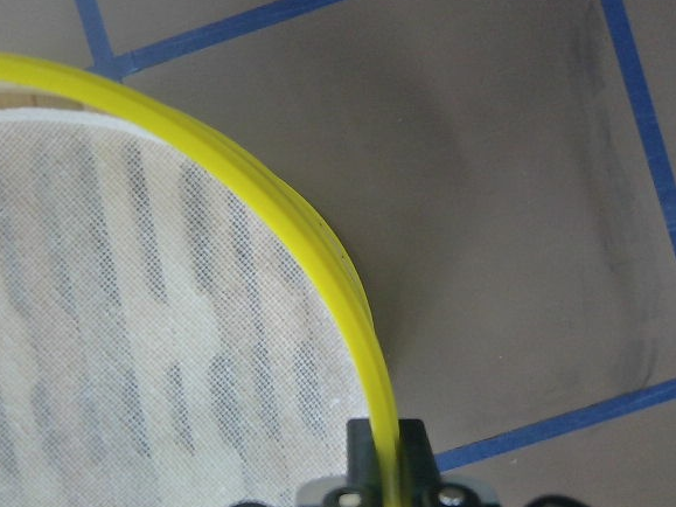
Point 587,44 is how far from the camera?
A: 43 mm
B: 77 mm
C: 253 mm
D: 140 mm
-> C
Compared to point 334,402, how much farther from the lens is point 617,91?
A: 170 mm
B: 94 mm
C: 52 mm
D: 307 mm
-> B
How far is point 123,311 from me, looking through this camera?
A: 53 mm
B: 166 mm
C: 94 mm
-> B
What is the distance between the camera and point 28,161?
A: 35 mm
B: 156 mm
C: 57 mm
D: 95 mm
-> B
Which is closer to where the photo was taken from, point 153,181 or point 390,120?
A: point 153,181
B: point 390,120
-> A
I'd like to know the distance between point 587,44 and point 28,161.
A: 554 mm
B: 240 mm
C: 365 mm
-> B
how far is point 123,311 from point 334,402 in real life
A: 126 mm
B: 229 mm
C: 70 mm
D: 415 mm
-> C
